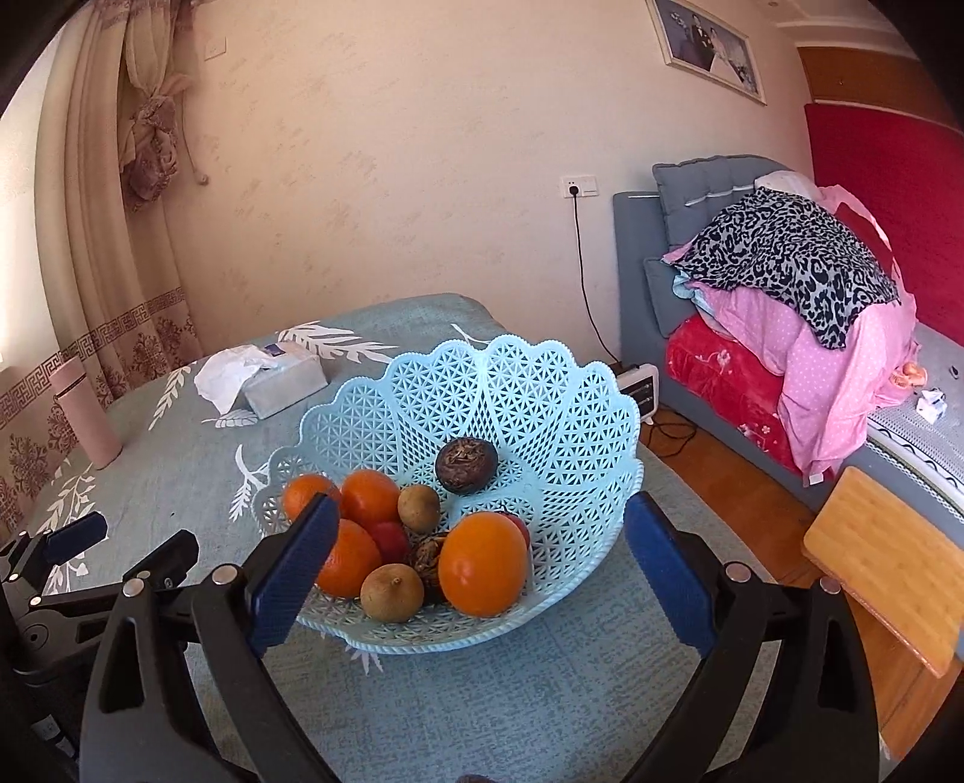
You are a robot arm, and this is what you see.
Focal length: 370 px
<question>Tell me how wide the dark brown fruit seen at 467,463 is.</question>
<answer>roughly 3.8 centimetres</answer>
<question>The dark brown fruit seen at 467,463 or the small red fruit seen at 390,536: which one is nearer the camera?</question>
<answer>the small red fruit</answer>
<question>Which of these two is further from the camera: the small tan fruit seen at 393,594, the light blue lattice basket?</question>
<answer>the light blue lattice basket</answer>
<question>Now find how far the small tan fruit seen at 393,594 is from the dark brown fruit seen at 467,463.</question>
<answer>roughly 9.8 centimetres</answer>
